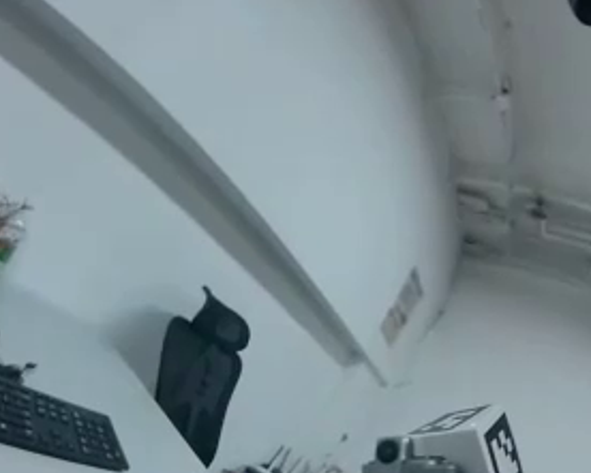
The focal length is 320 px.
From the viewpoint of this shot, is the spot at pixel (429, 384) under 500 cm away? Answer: yes
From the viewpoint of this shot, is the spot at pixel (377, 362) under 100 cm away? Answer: no
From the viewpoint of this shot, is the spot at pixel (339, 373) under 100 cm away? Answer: no
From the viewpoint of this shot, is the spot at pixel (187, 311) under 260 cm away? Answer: yes
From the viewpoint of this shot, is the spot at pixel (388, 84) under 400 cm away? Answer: yes
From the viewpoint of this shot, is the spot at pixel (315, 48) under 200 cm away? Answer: yes
